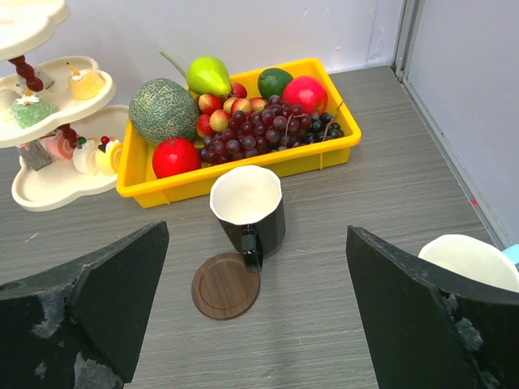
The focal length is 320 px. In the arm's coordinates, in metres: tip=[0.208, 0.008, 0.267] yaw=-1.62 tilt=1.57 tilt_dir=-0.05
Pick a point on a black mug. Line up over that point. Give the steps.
Black mug: pixel (246, 200)
Going straight down, the gripper lands at: (299, 359)
Error right in the image ≈ -0.046 m
Error up in the image ≈ 0.157 m
Image right, in the arm's axes = (cos(yaw), sin(yaw)) = (cos(-1.62), sin(-1.62)) = (-0.049, -0.999)
Image up, in the arm's axes = (-sin(yaw), cos(yaw)) = (0.999, -0.049)
Move = error right × image right + error up × image up = -0.046 × (-0.049, -0.999) + 0.157 × (0.999, -0.049) = (0.159, 0.038) m
Goal = tip + move = (0.208, 0.008) + (0.159, 0.038) = (0.367, 0.046) m
Distance to move = √(0.159² + 0.038²) = 0.163 m
Lined up before the move (within 0.02 m)? 0.163 ≥ 0.02, so no
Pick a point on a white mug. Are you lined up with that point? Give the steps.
White mug: pixel (462, 254)
Going straight down, the gripper lands at: (299, 359)
Error right in the image ≈ 0.163 m
Error up in the image ≈ 0.061 m
Image right, in the arm's axes = (cos(yaw), sin(yaw)) = (cos(-1.62), sin(-1.62)) = (-0.049, -0.999)
Image up, in the arm's axes = (-sin(yaw), cos(yaw)) = (0.999, -0.049)
Move = error right × image right + error up × image up = 0.163 × (-0.049, -0.999) + 0.061 × (0.999, -0.049) = (0.053, -0.166) m
Goal = tip + move = (0.208, 0.008) + (0.053, -0.166) = (0.261, -0.158) m
Distance to move = √(0.053² + (-0.166)²) = 0.174 m
Lined up (within 0.02 m)? 0.174 ≥ 0.02, so no
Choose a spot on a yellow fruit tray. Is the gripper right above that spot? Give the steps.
Yellow fruit tray: pixel (156, 188)
Going straight down, the gripper lands at: (299, 359)
Error right in the image ≈ -0.187 m
Error up in the image ≈ 0.218 m
Image right, in the arm's axes = (cos(yaw), sin(yaw)) = (cos(-1.62), sin(-1.62)) = (-0.049, -0.999)
Image up, in the arm's axes = (-sin(yaw), cos(yaw)) = (0.999, -0.049)
Move = error right × image right + error up × image up = -0.187 × (-0.049, -0.999) + 0.218 × (0.999, -0.049) = (0.227, 0.176) m
Goal = tip + move = (0.208, 0.008) + (0.227, 0.176) = (0.435, 0.184) m
Distance to move = √(0.227² + 0.176²) = 0.287 m
Lined up (within 0.02 m)? 0.287 ≥ 0.02, so no
